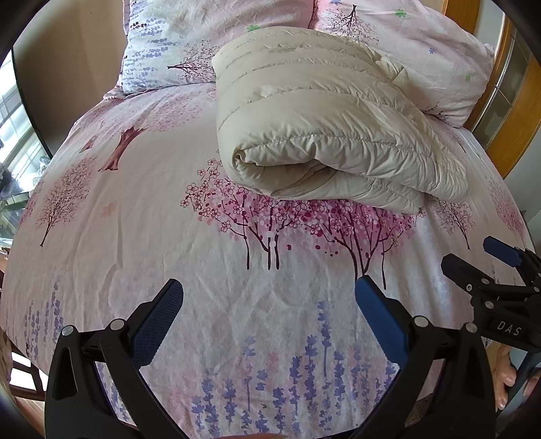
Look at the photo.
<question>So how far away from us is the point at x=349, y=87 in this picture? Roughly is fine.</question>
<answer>Around 13 cm.</answer>
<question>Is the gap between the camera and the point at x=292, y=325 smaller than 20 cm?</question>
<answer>Yes.</answer>
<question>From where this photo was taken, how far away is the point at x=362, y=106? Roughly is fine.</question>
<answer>Around 13 cm.</answer>
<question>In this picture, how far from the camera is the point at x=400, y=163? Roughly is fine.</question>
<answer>Around 13 cm.</answer>
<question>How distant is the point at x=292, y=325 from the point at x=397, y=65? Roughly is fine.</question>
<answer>Around 40 cm.</answer>
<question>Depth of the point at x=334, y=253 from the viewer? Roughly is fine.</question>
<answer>Around 17 cm.</answer>
